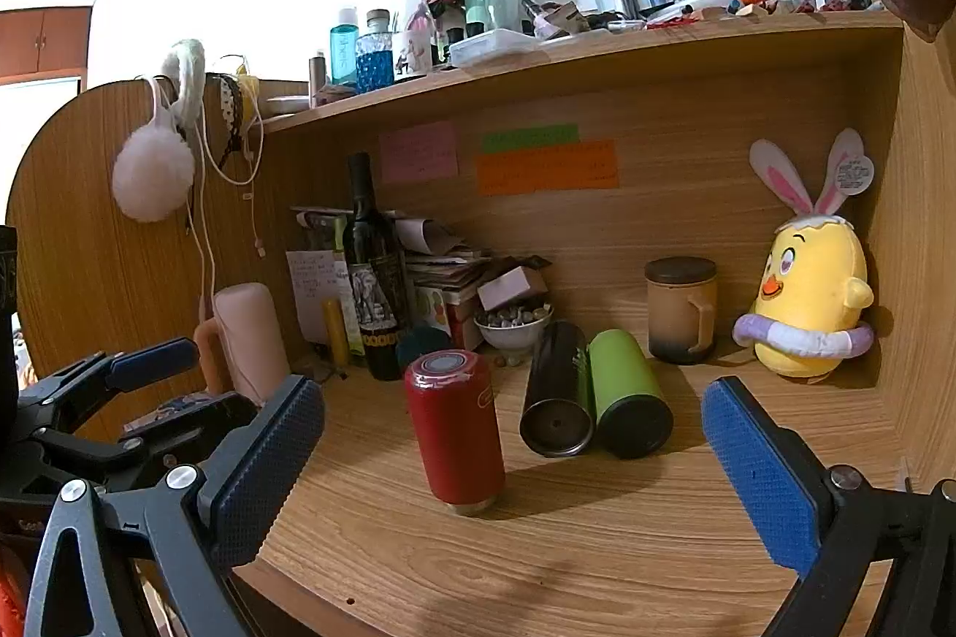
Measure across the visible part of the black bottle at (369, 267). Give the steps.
Physical size ≈ 6.9 cm
Endpoints: (348, 271), (402, 261)
Size in pixels = √((402 − 348)² + (271 − 261)²) = 55 px
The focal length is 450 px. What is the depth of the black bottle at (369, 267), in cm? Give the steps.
Distance = focal length × physical size ÷ size in pixels = 450 × 6.9 ÷ 55 = 56.5 cm
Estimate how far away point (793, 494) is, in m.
0.063
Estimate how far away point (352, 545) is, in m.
0.272
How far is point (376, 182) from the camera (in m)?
0.733
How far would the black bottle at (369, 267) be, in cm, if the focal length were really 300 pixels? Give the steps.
Distance = focal length × physical size ÷ size in pixels = 300 × 6.9 ÷ 55 = 37.6 cm
